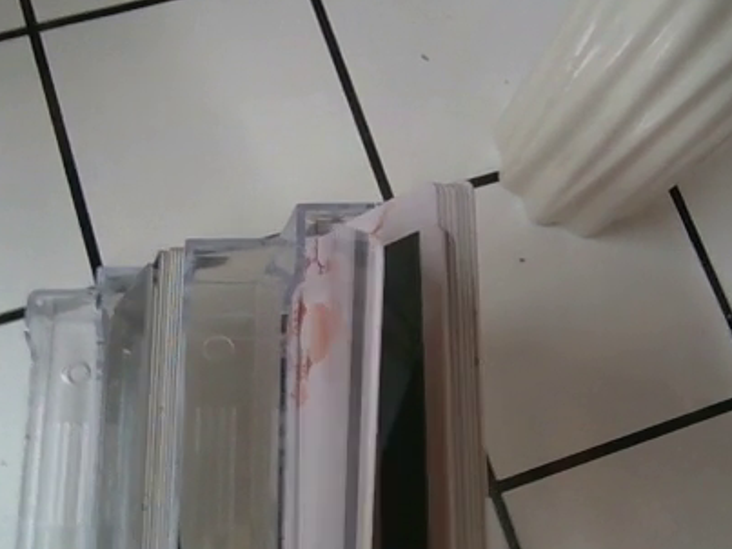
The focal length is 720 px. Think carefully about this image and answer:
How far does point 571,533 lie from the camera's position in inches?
8.77

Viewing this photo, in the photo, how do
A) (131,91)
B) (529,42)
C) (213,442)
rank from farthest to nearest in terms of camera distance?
(529,42)
(131,91)
(213,442)

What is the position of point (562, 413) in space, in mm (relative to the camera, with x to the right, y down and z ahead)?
(64, 46, 234)

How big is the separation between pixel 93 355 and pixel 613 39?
171mm

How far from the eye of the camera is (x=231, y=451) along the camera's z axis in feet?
0.496

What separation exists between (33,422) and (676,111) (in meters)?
0.199

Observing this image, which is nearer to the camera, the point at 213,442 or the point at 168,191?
the point at 213,442

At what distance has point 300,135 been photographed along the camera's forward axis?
25.3cm

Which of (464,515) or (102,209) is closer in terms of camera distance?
(464,515)

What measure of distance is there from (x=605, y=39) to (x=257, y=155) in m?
0.120

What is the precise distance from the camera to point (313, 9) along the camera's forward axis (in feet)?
0.883

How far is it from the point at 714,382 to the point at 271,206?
0.161 metres

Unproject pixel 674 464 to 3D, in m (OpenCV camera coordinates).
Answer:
(0.101, 0.062, 0.233)

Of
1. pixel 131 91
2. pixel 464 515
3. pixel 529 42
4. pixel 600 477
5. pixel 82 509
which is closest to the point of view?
pixel 464 515

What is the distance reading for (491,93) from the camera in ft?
0.876

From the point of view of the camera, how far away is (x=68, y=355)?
0.725ft

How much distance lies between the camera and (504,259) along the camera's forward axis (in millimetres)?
248

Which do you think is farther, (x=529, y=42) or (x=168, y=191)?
(x=529, y=42)

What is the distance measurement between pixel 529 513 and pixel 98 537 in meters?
0.132

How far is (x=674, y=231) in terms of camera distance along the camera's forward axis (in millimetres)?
258

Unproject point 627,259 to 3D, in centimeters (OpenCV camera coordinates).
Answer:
(9.1, -0.5, 25.3)

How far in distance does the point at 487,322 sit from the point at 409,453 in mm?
129

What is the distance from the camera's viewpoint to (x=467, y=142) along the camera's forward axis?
0.260m
